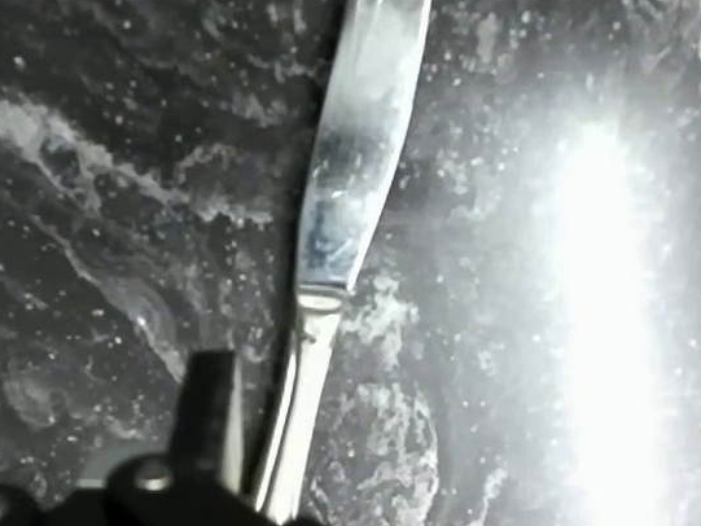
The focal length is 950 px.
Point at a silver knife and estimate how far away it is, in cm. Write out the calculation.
Position in the image: (369, 88)
Edges: (311, 165), (391, 180)
Size in the image = √((391 - 311)² + (180 - 165)²) = 81 px
Actual size ≈ 2.0 cm
Depth = focal length · actual size / size in the image = 950 · 2.0 / 81 = 23.5 cm
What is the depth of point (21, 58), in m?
0.206
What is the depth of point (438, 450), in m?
0.257
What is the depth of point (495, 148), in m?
0.234
